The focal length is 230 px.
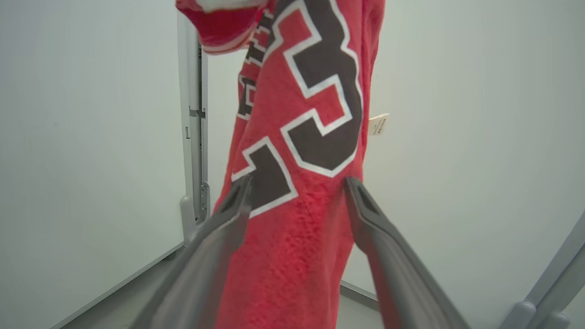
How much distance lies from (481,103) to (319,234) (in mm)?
517

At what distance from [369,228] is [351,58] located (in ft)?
0.269

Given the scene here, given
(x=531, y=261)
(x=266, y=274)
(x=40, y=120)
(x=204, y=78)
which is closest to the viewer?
(x=266, y=274)

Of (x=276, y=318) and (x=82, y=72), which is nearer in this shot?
(x=276, y=318)

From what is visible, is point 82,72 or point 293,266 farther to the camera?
point 82,72

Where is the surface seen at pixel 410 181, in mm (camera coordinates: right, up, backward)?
(285, -41, -545)

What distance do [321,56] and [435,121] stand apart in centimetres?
48.5

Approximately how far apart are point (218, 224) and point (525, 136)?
0.605 meters

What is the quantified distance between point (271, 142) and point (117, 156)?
1.785 feet

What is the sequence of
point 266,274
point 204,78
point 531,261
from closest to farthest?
1. point 266,274
2. point 531,261
3. point 204,78

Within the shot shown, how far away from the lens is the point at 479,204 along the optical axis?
49.7 centimetres

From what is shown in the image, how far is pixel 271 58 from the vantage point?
0.365 feet

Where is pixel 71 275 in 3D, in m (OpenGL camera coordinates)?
(-0.486, -0.245, -0.469)

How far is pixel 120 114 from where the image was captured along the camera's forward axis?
0.479 metres

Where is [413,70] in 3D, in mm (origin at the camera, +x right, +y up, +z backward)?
(256, 199, -477)

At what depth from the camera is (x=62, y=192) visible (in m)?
0.420

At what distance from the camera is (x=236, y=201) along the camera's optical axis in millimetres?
95

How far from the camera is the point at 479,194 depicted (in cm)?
49.2

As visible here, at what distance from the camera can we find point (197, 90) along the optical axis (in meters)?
0.711

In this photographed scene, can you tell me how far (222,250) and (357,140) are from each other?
8.6cm

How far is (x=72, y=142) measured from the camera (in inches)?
16.30

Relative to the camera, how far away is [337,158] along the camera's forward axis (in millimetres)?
117

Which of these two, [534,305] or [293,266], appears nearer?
[293,266]
